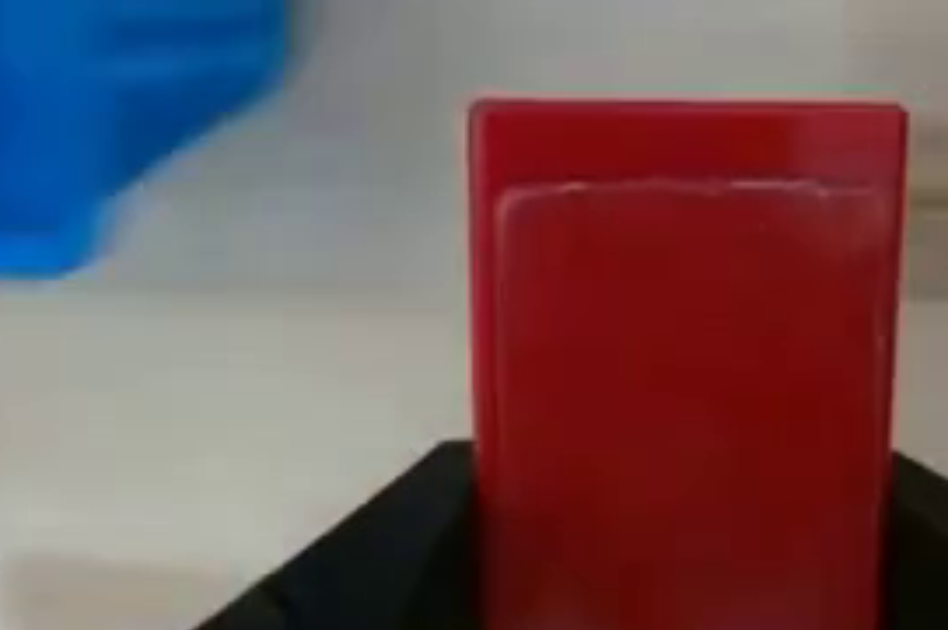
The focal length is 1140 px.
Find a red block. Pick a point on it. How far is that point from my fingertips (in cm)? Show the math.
Where the fingertips would meet: pixel (673, 492), depth ~ 10.9 cm
Red block: pixel (683, 225), depth ~ 8.5 cm
Forward = object depth - fingertip depth = 8.5 - 10.9 = -2.4 cm
Right of the fingertips ~ -0.2 cm
Down from the fingertips ~ -2.4 cm
Straight-line distance = sqrt(forward**2 + right**2 + down**2) = sqrt((-2.4)**2 + (-0.2)**2 + (-2.4)**2) = 3.4 cm
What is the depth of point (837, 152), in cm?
8.4
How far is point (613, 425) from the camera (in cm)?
8.8
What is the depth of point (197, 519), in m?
0.19
